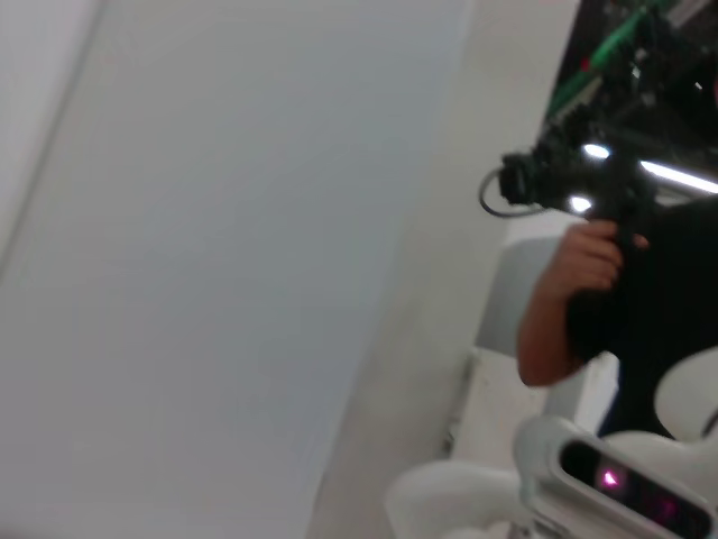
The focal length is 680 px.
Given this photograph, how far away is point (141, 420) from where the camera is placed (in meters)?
0.685

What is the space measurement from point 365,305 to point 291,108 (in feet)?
0.722

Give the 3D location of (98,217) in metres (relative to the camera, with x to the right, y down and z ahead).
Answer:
(-0.256, -0.056, 0.695)

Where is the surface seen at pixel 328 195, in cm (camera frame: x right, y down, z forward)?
(-2.4, -8.0, 70.9)

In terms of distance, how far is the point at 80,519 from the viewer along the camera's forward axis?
676mm

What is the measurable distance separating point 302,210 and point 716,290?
482 millimetres

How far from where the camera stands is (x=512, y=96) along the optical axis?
4.841 ft

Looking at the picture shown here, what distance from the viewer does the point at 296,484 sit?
68.6 cm

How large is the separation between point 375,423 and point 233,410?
715 mm

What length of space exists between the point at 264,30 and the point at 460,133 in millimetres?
786

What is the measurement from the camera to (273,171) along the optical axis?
2.323ft

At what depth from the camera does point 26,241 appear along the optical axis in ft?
2.257

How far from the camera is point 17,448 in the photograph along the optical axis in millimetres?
675

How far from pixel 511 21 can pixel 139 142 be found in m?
1.036

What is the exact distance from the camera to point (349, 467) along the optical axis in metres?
1.344

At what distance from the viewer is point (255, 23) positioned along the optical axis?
2.354ft

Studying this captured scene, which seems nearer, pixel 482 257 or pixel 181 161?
pixel 181 161

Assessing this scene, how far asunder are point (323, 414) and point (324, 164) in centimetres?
25.8

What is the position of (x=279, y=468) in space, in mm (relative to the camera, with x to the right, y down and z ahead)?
(-72, 197, 687)

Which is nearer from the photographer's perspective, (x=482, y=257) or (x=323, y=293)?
(x=323, y=293)
